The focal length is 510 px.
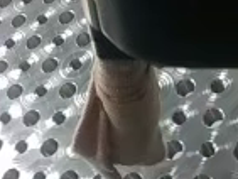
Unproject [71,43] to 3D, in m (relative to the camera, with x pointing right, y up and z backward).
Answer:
(-0.022, 0.022, -0.249)

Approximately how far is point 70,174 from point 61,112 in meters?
0.031

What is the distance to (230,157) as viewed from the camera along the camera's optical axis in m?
0.181

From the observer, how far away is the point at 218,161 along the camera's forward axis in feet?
0.599

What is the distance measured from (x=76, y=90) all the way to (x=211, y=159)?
0.244ft

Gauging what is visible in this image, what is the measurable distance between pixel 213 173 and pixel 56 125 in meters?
0.076

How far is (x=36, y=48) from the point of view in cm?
25.6

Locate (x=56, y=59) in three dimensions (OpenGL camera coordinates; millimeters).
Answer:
(-28, 14, -246)

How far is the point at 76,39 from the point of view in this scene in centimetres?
24.8

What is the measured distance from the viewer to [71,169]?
0.685ft

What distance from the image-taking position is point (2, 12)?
28.1 centimetres

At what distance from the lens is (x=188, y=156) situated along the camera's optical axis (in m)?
0.189

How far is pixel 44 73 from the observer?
0.244 metres

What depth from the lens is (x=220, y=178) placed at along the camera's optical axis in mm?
179

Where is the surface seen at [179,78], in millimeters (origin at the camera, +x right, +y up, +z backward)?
(25, 5, -210)
